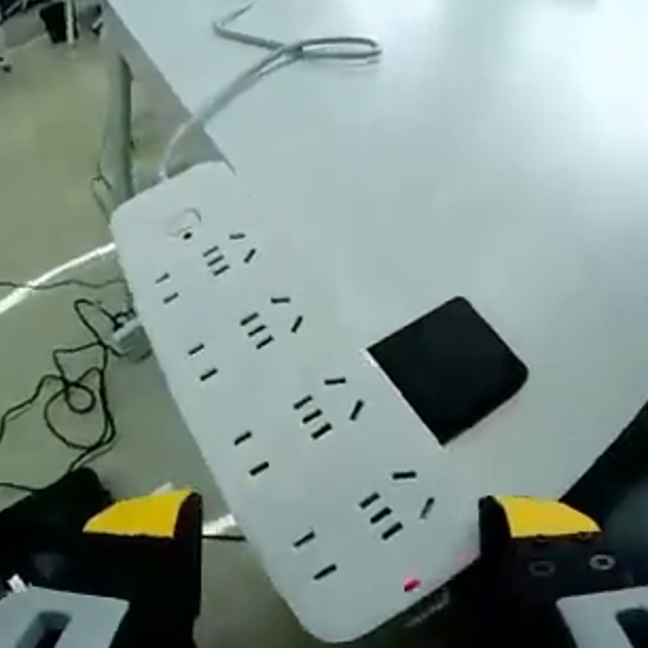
Prompt: What would you say the width of the white power strip is? Report lengths in metres. Number only.
Response: 0.069

Prompt: Give an estimate of the distance between the white power strip near (x=282, y=422) and the flat black rectangle near (x=445, y=367). Report lengths in metres. Number only.
Response: 0.070

Prompt: How far does the flat black rectangle lie from the point of view of this shot? Report lengths in metres. Number only.
Response: 0.175

